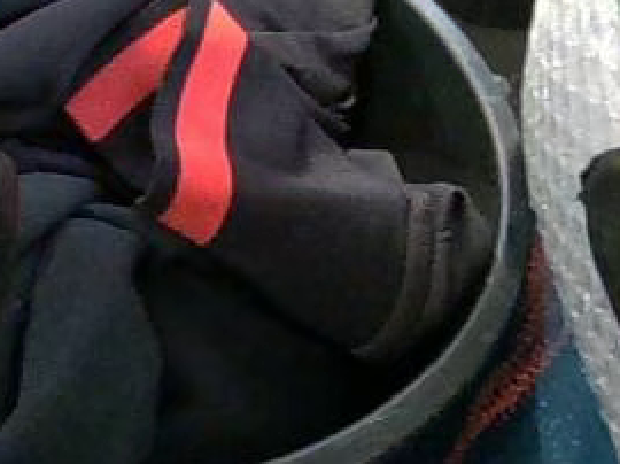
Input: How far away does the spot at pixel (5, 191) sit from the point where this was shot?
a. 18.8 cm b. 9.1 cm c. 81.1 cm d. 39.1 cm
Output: b. 9.1 cm
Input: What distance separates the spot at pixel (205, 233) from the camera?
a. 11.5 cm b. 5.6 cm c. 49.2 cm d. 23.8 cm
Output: d. 23.8 cm
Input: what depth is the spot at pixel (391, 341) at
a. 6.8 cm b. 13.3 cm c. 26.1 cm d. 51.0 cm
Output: c. 26.1 cm
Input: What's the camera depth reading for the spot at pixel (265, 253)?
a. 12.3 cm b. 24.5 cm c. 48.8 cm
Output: b. 24.5 cm
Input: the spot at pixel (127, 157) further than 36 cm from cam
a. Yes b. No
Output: b. No
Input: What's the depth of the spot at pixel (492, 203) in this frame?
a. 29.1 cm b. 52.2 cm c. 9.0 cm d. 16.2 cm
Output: a. 29.1 cm
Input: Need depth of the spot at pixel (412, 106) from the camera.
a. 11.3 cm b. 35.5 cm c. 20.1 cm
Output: b. 35.5 cm
